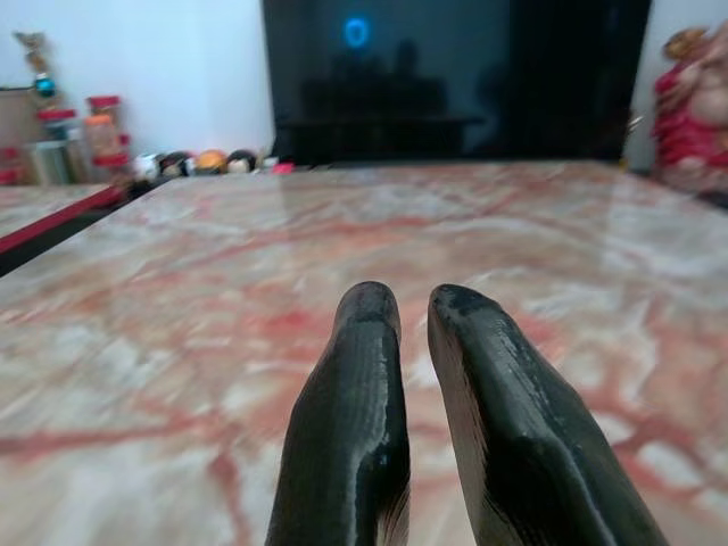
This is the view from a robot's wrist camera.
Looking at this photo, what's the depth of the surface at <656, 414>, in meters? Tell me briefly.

The depth of the surface at <656, 414> is 0.266 meters.

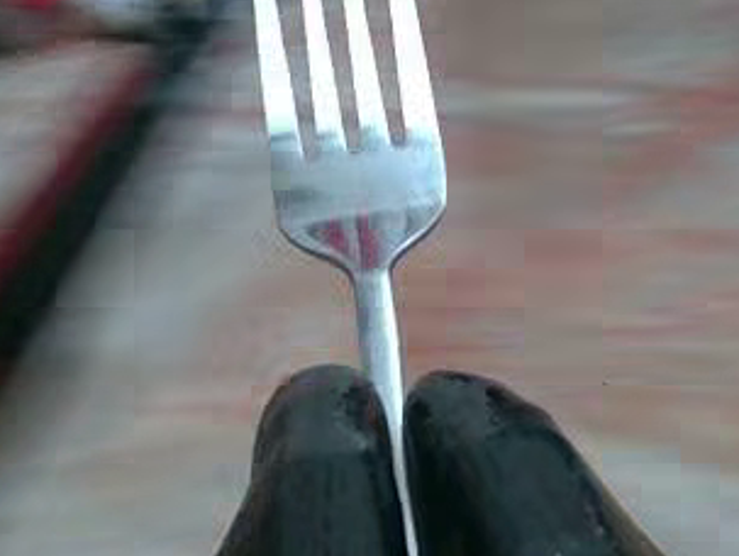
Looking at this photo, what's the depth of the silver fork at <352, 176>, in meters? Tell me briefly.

The depth of the silver fork at <352, 176> is 0.127 meters.

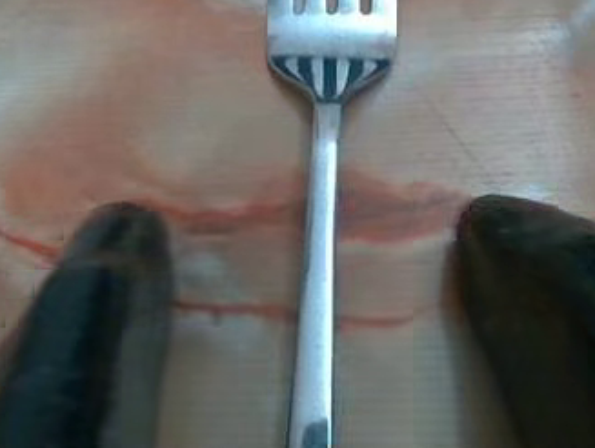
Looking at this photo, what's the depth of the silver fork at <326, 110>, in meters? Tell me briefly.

The depth of the silver fork at <326, 110> is 0.122 meters.

